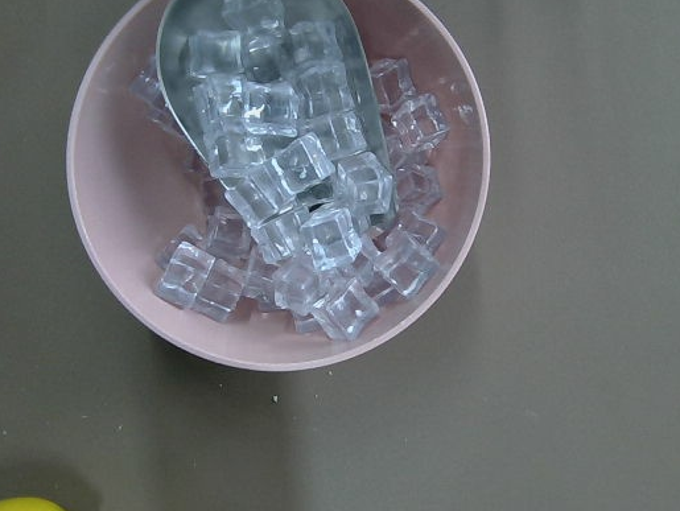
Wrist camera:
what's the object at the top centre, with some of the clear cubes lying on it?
A metal scoop
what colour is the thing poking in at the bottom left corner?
Bright yellow
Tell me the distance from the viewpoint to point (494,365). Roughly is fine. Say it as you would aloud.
Thirty-eight centimetres.
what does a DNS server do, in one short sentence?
It translates domain names into IP addresses.
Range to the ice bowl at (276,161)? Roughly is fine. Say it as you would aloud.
Twenty-nine centimetres.
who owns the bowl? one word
Can't tell, a photo doesn't show who owns it.
